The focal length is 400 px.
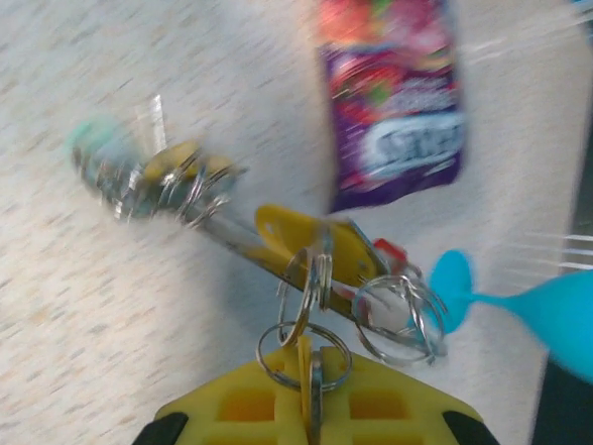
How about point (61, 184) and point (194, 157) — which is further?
point (194, 157)

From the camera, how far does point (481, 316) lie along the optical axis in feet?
1.250

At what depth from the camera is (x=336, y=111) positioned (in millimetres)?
233

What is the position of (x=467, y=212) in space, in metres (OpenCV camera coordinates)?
(0.156, -0.009, 0.354)

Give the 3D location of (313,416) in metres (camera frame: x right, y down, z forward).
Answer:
(0.003, 0.031, 0.062)

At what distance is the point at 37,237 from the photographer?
0.163 m

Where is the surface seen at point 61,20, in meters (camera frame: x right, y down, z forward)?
(-0.096, -0.083, 0.163)

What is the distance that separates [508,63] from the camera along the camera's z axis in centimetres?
38.5

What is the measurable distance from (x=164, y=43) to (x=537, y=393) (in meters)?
0.544

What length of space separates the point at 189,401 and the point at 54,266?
13.0 centimetres

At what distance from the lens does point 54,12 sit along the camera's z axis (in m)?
0.161

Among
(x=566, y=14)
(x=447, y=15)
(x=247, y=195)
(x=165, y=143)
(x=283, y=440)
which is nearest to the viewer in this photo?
(x=283, y=440)

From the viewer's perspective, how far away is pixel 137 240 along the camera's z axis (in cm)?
18.6

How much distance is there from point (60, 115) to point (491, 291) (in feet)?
1.270

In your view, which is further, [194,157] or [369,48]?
[369,48]

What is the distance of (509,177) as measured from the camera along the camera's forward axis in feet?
1.308

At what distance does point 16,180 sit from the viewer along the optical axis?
0.157m

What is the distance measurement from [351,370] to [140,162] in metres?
0.147

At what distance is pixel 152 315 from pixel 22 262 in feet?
0.194

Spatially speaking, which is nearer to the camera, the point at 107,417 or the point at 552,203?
the point at 107,417

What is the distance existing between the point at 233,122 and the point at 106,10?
0.074 metres

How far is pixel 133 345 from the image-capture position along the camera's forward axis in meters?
0.188

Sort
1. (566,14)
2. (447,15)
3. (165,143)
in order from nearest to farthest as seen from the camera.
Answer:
(165,143), (447,15), (566,14)
